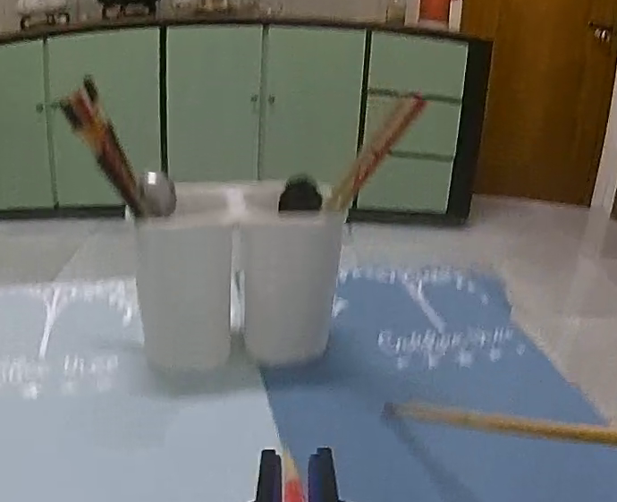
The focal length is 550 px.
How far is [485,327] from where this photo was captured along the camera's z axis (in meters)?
0.482

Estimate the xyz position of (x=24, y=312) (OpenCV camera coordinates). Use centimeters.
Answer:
(-25.8, 5.0, 44.9)

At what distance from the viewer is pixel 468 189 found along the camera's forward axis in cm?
211.1

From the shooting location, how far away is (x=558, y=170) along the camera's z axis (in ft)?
8.720

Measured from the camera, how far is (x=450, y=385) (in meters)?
0.399

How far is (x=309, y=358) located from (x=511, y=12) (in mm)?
2471

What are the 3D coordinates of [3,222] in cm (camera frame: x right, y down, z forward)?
(-127.0, -15.3, 204.6)

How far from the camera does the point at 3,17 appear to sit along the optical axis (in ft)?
7.161

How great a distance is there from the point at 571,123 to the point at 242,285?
8.760ft

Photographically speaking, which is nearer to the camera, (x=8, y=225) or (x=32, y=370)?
(x=32, y=370)

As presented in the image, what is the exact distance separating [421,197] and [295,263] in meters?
1.813

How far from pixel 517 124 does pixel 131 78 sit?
1803 millimetres

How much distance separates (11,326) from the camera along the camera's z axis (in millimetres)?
430

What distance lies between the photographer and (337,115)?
197.7 centimetres

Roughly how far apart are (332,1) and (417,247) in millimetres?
1182

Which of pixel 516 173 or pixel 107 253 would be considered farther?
pixel 516 173

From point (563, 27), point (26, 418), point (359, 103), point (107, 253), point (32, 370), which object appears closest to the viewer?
point (26, 418)

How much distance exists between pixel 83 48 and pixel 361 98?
40.98 inches

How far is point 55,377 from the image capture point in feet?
1.228

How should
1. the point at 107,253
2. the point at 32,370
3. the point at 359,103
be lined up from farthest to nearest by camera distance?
the point at 359,103
the point at 107,253
the point at 32,370

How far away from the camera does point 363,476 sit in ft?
1.016

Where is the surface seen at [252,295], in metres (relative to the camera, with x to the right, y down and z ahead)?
(-0.040, 0.032, 0.391)

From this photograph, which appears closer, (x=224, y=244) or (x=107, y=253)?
(x=224, y=244)
